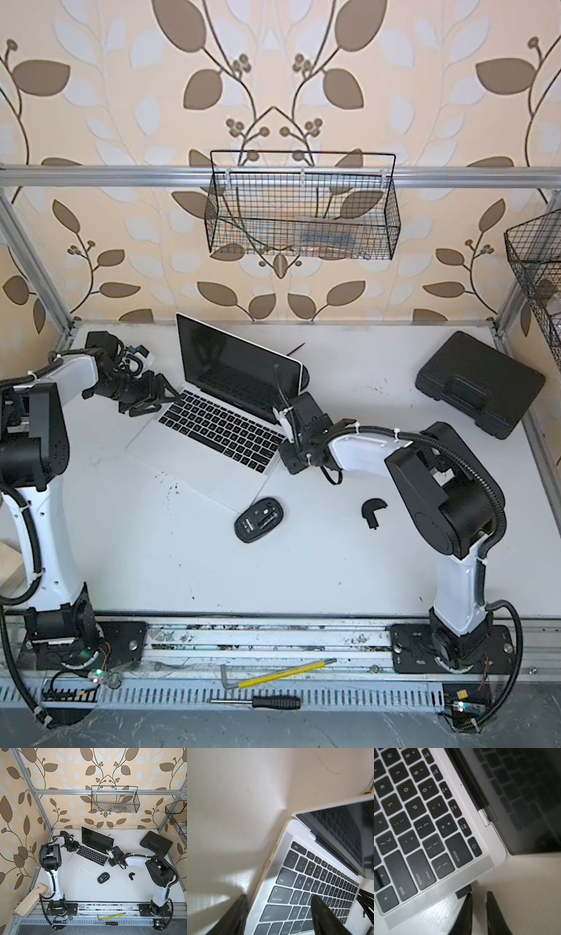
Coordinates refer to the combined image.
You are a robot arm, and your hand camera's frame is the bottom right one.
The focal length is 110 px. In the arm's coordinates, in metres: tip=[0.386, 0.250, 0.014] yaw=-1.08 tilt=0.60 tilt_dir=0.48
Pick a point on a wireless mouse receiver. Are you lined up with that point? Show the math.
Wireless mouse receiver: pixel (463, 891)
Going straight down, the gripper lands at: (476, 899)
Gap right in the picture ≈ -0.011 m
Gap up in the picture ≈ 0.008 m
Picture right, in the arm's axes = (cos(yaw), sin(yaw)) = (cos(-1.08), sin(-1.08)) = (0.471, -0.882)
Picture up, in the arm's axes = (-sin(yaw), cos(yaw)) = (0.882, 0.471)
Move = gap right * picture right + gap up * picture up = -0.011 * (0.471, -0.882) + 0.008 * (0.882, 0.471) = (0.002, 0.013) m
Goal = tip + move = (0.386, 0.250) + (0.002, 0.013) = (0.388, 0.263) m
Length of the move = sqrt(0.002^2 + 0.013^2) = 0.013 m
Lined up (within 0.02 m)? 0.013 < 0.02, so yes
